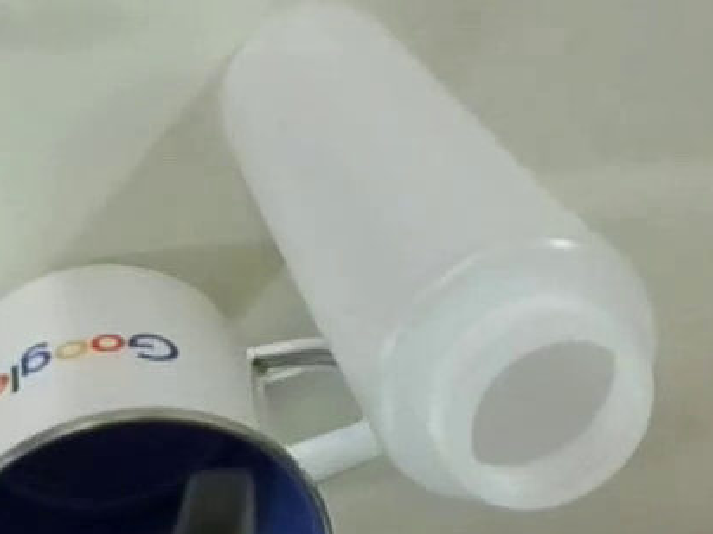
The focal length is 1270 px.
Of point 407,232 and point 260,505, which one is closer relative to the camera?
point 407,232

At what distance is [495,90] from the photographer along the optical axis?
0.35 m

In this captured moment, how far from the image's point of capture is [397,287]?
202 mm

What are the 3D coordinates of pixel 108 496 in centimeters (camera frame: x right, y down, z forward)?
(-7.2, 6.7, 36.6)

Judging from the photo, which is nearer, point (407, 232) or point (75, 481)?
point (407, 232)

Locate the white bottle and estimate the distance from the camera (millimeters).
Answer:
(412, 203), 216 millimeters

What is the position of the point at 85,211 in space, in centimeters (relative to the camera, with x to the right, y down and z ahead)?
(-7.2, -1.4, 33.9)

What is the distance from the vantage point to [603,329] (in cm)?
19.3

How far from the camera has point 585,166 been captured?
0.38 m

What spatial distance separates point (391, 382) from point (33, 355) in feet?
0.43

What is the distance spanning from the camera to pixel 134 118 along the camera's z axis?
331mm

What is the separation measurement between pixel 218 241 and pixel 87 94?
55 mm

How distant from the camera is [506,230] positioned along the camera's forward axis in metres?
0.20

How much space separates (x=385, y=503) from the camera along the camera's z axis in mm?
416

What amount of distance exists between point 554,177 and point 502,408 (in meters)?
0.18

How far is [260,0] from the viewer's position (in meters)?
0.33

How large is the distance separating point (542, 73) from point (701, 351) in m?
0.12

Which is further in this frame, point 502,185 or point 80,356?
point 80,356
